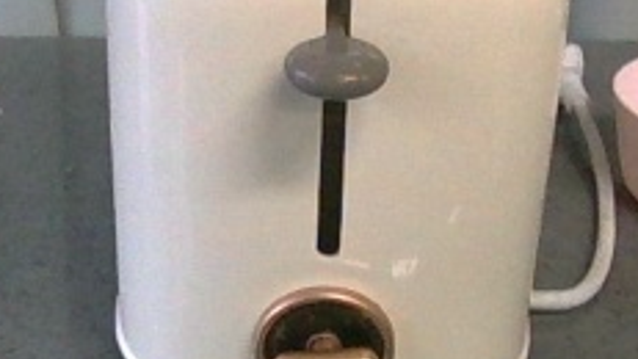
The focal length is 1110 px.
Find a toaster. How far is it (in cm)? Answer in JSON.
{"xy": [341, 28], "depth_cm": 26.7}
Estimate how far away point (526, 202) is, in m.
0.304
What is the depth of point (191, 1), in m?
0.273
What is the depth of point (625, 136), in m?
0.457
